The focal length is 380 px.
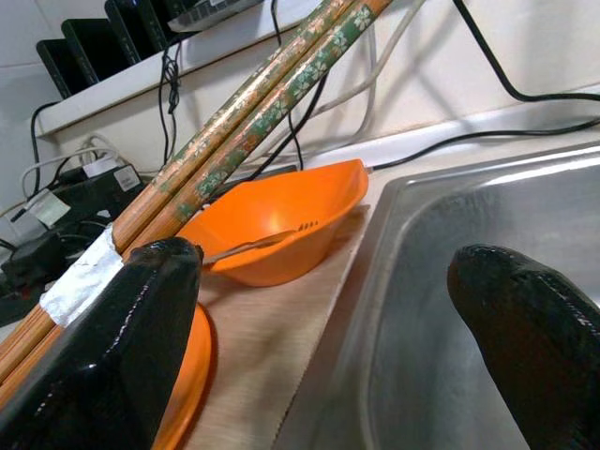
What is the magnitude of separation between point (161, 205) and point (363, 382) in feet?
0.51

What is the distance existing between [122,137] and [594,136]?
2.203ft

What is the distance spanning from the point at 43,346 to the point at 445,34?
17.95 inches

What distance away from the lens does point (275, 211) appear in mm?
398

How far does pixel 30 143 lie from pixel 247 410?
2.396 ft

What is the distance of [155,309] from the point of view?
0.07 meters

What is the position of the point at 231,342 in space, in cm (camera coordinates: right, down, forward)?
(-4.8, 8.4, 25.8)

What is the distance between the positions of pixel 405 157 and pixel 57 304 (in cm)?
43.8

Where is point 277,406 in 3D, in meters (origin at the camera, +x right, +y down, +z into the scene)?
(-0.012, 0.097, 0.196)

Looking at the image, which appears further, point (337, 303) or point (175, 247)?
point (337, 303)

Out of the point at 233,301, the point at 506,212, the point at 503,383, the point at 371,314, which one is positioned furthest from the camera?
the point at 506,212

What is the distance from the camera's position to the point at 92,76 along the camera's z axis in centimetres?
62.8

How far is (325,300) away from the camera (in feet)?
0.89

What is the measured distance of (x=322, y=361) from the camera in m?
0.21

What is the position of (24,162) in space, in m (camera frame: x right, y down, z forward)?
(-0.507, -0.106, 0.685)

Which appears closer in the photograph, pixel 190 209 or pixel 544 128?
pixel 190 209

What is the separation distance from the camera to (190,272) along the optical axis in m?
0.09

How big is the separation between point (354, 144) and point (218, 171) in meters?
0.44

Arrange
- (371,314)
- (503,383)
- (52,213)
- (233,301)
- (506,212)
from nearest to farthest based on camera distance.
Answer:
(503,383)
(371,314)
(233,301)
(506,212)
(52,213)

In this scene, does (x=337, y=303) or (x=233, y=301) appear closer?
(x=337, y=303)

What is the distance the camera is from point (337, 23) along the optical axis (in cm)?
8.7

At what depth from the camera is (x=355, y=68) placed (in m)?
0.46

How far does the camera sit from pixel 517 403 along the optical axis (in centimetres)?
7.5
